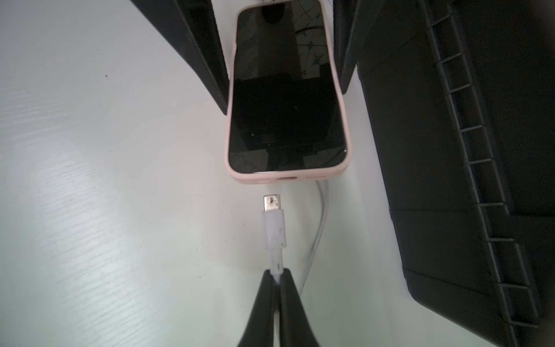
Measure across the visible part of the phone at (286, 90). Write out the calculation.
Physical size ≈ 5.8 cm
Edges: (229, 94), (339, 87)
Size in pixels = sqrt((339 - 229)^2 + (94 - 87)^2) = 110 px
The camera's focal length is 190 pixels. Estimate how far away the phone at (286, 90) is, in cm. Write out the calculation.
Depth = focal length * physical size / size in pixels = 190 * 5.8 / 110 = 10.0 cm
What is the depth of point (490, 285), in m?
0.165
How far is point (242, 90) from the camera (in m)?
0.106
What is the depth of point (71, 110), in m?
0.156
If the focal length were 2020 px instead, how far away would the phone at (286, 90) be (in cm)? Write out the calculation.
Depth = focal length * physical size / size in pixels = 2020 * 5.8 / 110 = 106.5 cm
